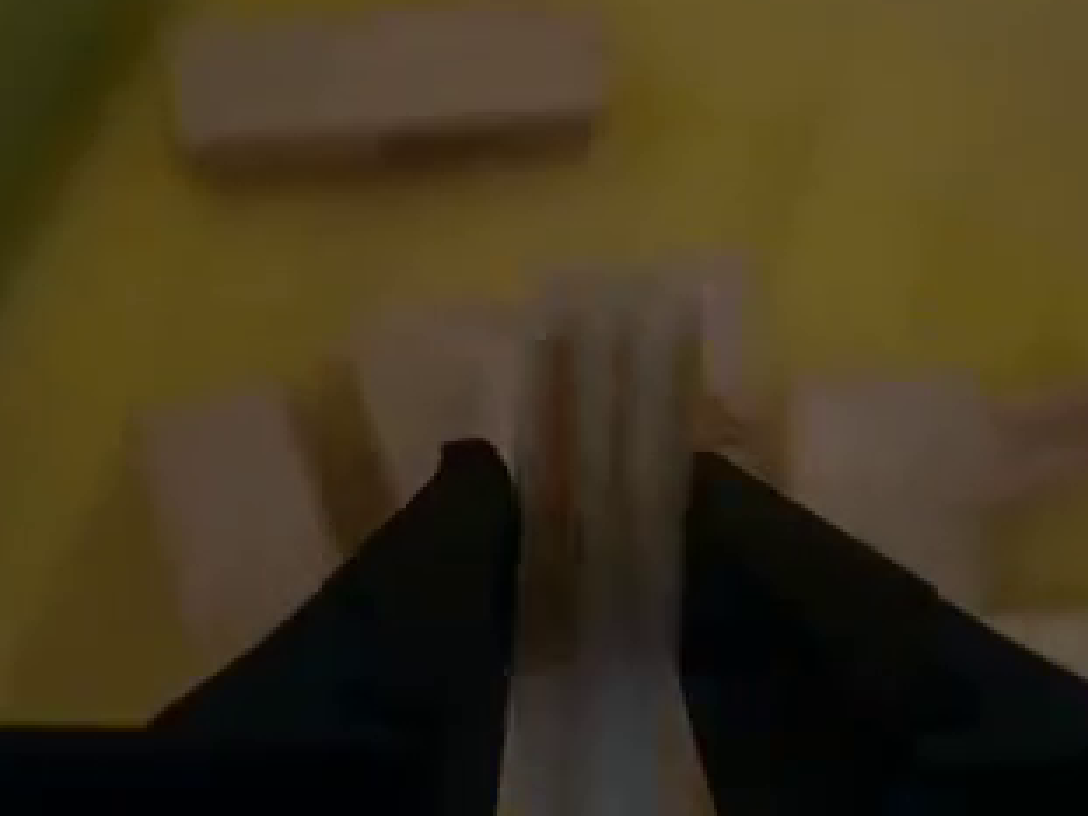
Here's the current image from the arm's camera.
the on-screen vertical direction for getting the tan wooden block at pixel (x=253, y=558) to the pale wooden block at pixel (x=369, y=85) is up
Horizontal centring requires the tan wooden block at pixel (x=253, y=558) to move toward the right.
